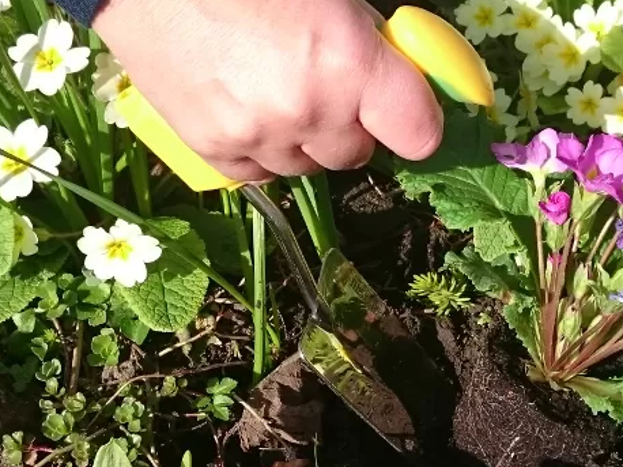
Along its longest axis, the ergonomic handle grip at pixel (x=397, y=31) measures 10.6 centimeters.
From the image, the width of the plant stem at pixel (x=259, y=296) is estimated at 0.5 centimeters.
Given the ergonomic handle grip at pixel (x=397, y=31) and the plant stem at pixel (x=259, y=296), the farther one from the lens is the plant stem.
